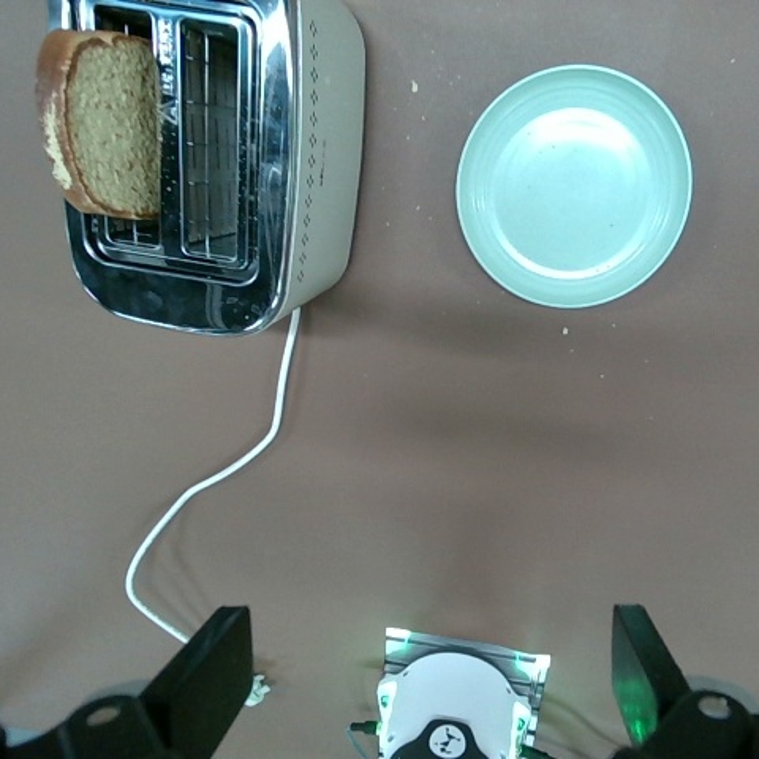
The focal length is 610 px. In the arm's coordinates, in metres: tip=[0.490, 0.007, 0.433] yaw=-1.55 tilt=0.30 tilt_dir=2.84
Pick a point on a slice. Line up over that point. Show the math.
Slice: at (97, 78)
Going straight down, the gripper lands at: (506, 284)
Error right in the image ~ -0.224 m
Error up in the image ~ 0.160 m
Image right, in the arm's axes = (cos(yaw), sin(yaw)) = (cos(-1.55), sin(-1.55)) = (0.021, -1.000)
Image up, in the arm's axes = (-sin(yaw), cos(yaw)) = (1.000, 0.021)
Move = error right * image right + error up * image up = -0.224 * (0.021, -1.000) + 0.160 * (1.000, 0.021) = (0.155, 0.227) m
New position = tip + move = (0.490, 0.007) + (0.155, 0.227) = (0.645, 0.234) m
Distance to move = sqrt(0.155**2 + 0.227**2) = 0.275 m
Already lined up (within 0.02 m)? 0.275 >= 0.02, so no
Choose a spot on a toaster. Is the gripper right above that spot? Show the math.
Toaster: at (263, 78)
Going straight down, the gripper lands at: (506, 284)
Error right in the image ~ -0.138 m
Error up in the image ~ 0.159 m
Image right, in the arm's axes = (cos(yaw), sin(yaw)) = (cos(-1.55), sin(-1.55)) = (0.021, -1.000)
Image up, in the arm's axes = (-sin(yaw), cos(yaw)) = (1.000, 0.021)
Move = error right * image right + error up * image up = -0.138 * (0.021, -1.000) + 0.159 * (1.000, 0.021) = (0.156, 0.141) m
New position = tip + move = (0.490, 0.007) + (0.156, 0.141) = (0.646, 0.148) m
Distance to move = sqrt(0.156**2 + 0.141**2) = 0.210 m
Lined up (within 0.02 m)? 0.210 >= 0.02, so no
